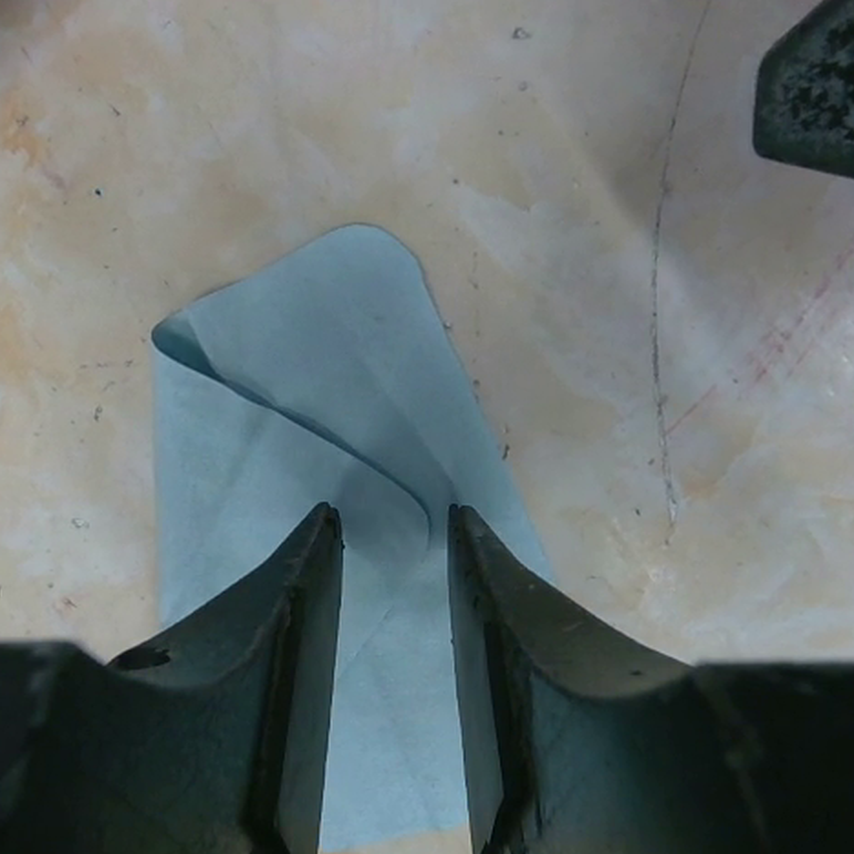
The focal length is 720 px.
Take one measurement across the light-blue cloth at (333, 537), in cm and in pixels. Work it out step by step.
Actual size ≈ 13.7 cm
Opposite edges: (222, 289), (461, 824)
Apparent size = √((461 − 222)² + (824 − 289)²) = 586 px
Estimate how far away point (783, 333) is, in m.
0.131
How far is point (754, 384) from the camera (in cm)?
13.4
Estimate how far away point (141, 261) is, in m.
0.152
